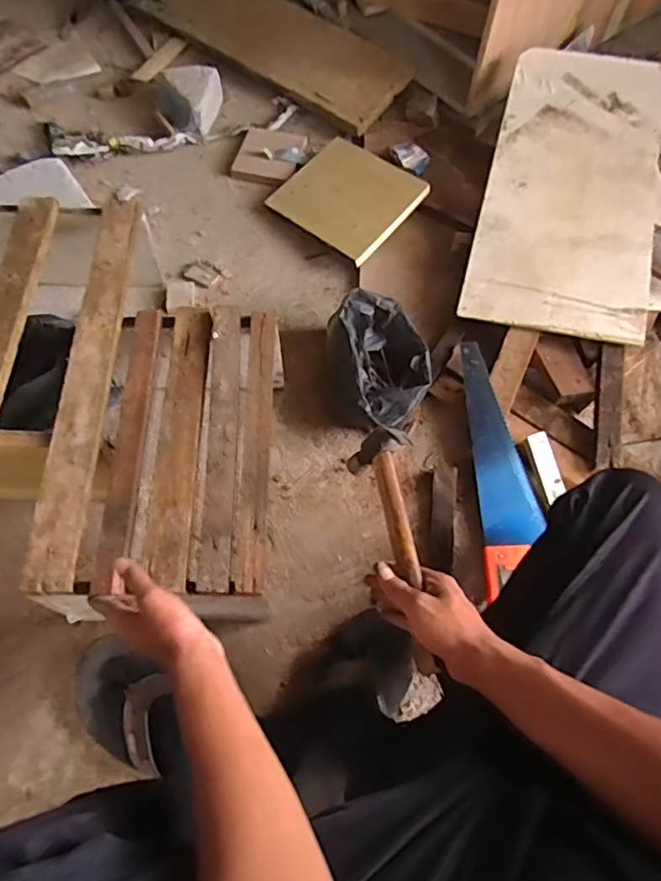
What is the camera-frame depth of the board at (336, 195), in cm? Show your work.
Edge pixels: (264, 204), (429, 186)
True span parallel to the image plane ≈ 29.1 cm
Span in the image = √((429 − 264)² + (204 − 186)²) = 166 px
Focal length ≈ 580 px
Distance from the camera = focal length × true span / span in the image = 580 × 29.1 / 166 = 101.7 cm
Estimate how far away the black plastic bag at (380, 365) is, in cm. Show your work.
Edge pixels: (373, 292), (373, 430)
True span parallel to the image plane ≈ 20.2 cm
Span in the image = 430 − 292 = 138 px
Distance from the camera = focal length × true span / span in the image = 580 × 20.2 / 138 = 84.9 cm
